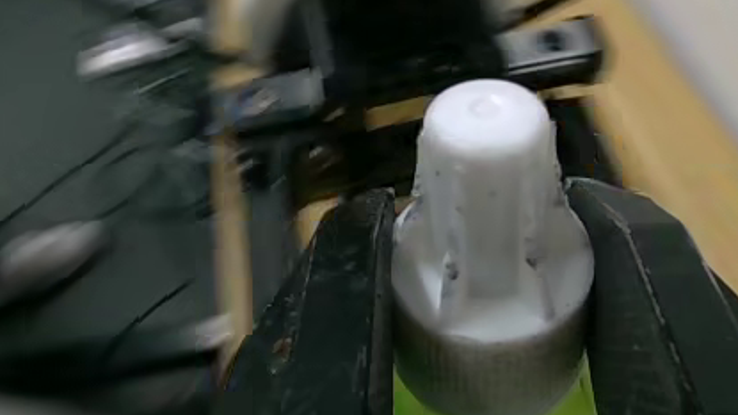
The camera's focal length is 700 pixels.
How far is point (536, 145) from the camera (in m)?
0.074
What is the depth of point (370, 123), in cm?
13.7
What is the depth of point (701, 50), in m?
0.430
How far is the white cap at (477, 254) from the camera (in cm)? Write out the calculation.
Physical span ~ 2.3 cm
Edges: (395, 254), (591, 254)
Span in pixels = 591 - 395 = 196 px
Distance from the camera = focal length * physical span / span in pixels = 700 * 2.3 / 196 = 8.2 cm
